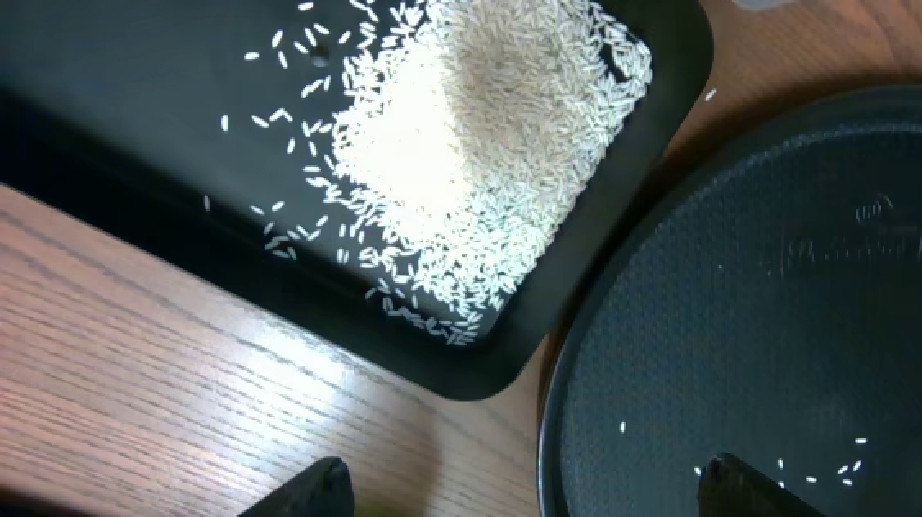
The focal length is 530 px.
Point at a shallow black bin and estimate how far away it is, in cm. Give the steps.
Pixel: (99, 148)
Edges: (41, 200), (629, 200)
Span in the image = 629 − 41 = 588 px
True span ≈ 22.0 cm
Distance from the camera = focal length × true span / span in the image = 530 × 22.0 / 588 = 19.8 cm
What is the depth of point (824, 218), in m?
0.275
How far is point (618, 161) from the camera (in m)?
0.244
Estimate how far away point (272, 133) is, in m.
0.221
